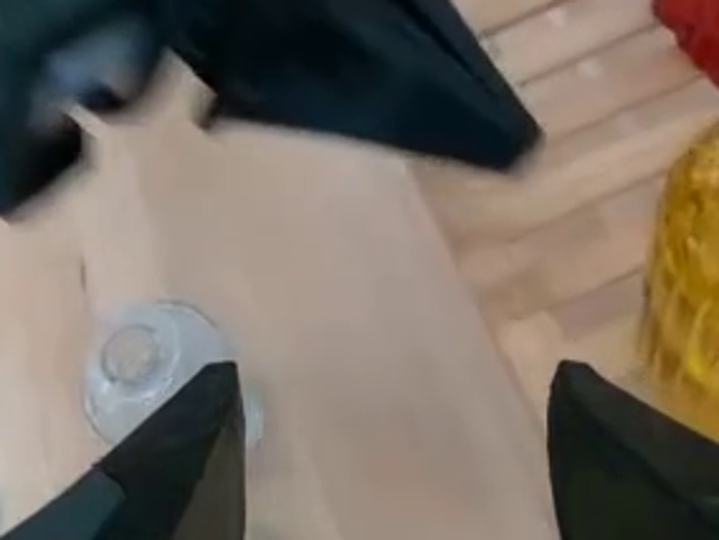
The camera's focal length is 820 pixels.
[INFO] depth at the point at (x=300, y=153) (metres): 0.51
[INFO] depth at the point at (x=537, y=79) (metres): 0.29
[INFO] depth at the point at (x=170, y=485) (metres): 0.07
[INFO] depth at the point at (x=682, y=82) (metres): 0.27
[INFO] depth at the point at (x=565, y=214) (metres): 0.26
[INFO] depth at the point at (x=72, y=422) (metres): 0.46
